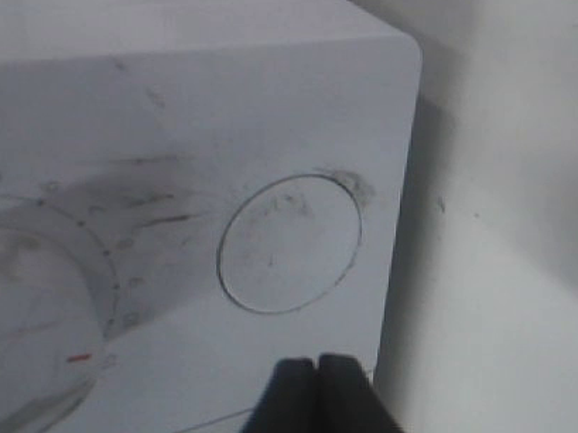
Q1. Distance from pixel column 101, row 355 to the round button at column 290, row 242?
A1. 4.8 centimeters

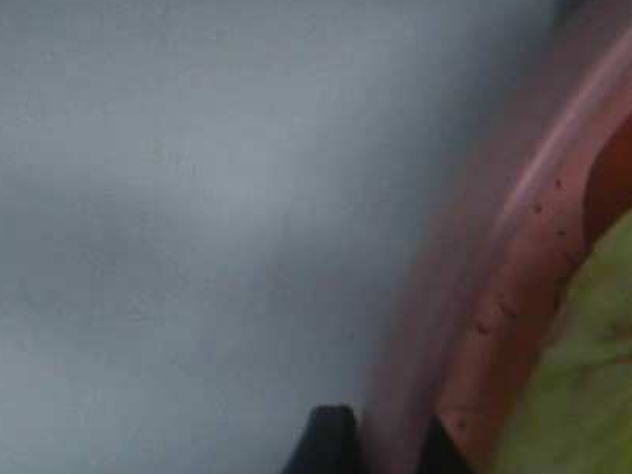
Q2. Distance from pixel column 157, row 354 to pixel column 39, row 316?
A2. 2.9 centimeters

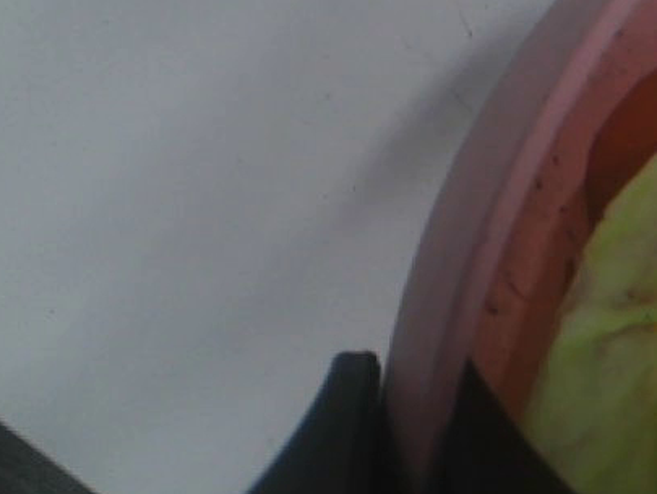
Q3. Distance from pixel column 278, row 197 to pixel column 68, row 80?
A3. 6.9 centimeters

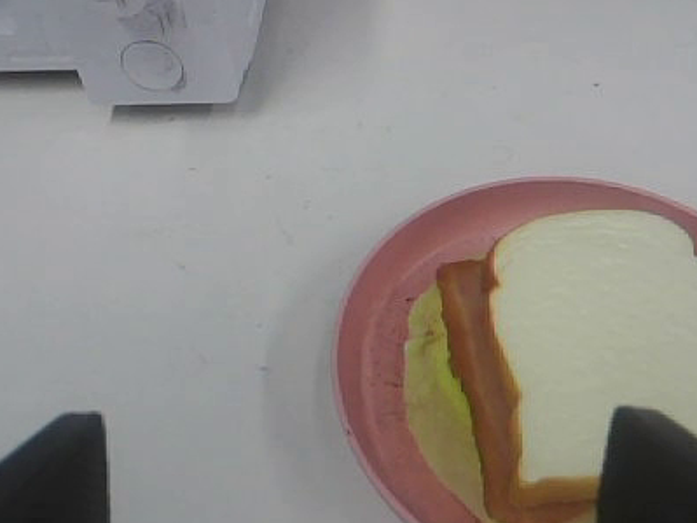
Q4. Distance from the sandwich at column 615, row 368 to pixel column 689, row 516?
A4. 25.9 centimeters

